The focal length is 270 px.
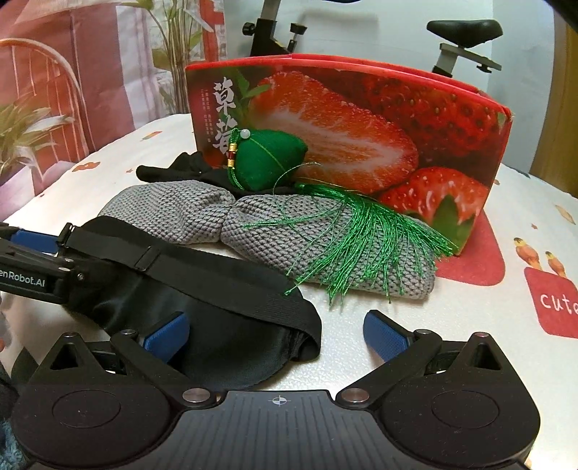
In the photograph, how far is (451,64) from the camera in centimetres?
52.1

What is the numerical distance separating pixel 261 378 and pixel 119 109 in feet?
1.918

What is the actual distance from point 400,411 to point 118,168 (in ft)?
1.410

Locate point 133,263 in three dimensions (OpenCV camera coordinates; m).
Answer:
(-0.103, 0.008, 0.175)

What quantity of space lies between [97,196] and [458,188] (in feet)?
1.265

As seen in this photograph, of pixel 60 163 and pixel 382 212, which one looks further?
pixel 60 163

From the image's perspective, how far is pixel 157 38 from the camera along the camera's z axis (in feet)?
1.422

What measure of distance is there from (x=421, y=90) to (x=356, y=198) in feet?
0.303

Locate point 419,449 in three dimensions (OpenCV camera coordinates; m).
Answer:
(0.027, 0.037, 0.035)

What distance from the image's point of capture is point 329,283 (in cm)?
16.6

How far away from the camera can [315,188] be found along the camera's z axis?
0.664 ft

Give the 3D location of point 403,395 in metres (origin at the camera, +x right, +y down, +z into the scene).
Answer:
(0.030, 0.033, 0.052)

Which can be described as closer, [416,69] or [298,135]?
[298,135]

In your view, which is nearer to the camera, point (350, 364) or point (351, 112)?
point (350, 364)

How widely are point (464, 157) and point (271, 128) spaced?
16.3 cm

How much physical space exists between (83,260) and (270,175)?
5.72 inches

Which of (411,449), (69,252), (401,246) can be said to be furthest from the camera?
(69,252)

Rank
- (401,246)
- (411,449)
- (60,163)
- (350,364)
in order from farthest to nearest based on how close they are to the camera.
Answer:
(60,163), (401,246), (350,364), (411,449)

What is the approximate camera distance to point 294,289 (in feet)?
0.533

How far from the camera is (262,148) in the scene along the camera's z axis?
19.2cm

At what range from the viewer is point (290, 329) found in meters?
0.131

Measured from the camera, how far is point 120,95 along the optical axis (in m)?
0.428

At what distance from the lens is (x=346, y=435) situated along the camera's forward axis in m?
0.043
